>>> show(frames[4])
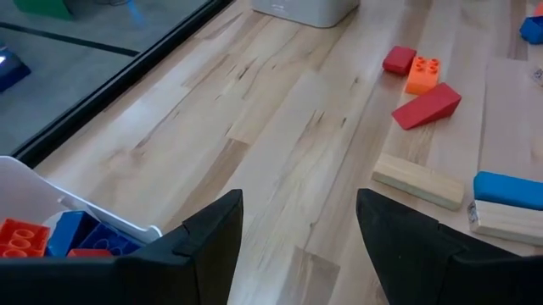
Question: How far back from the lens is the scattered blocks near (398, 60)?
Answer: 342 mm

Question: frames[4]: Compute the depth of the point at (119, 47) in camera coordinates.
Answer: 2144 mm

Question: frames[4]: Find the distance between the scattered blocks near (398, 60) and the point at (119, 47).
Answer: 2381 mm

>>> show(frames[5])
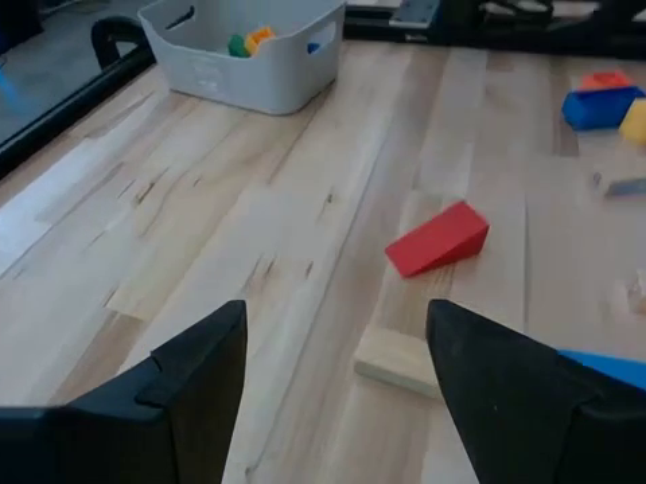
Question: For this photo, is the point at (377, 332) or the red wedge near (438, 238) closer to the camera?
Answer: the point at (377, 332)

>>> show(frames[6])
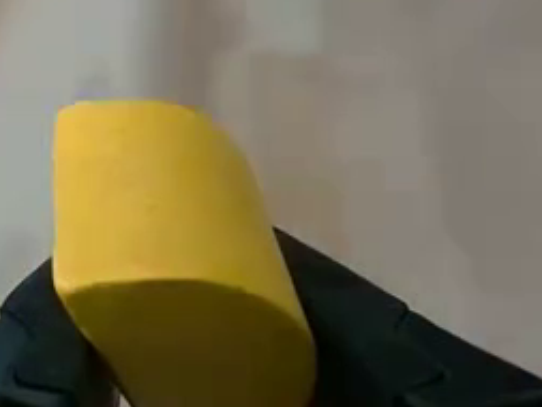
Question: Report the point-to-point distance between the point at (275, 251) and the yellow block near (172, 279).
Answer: 17 mm

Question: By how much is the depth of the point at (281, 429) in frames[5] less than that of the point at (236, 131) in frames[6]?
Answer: 69 mm

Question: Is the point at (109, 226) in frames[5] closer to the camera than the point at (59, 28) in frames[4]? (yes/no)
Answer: yes

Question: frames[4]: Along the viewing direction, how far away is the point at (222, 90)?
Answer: 376 mm

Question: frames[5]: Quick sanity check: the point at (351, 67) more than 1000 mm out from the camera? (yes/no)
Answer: no

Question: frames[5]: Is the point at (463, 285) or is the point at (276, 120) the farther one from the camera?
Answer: the point at (276, 120)

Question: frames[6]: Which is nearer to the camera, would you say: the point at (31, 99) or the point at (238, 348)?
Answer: the point at (238, 348)

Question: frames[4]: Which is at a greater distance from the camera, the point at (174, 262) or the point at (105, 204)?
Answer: the point at (105, 204)

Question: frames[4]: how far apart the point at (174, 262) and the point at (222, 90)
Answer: 343 mm

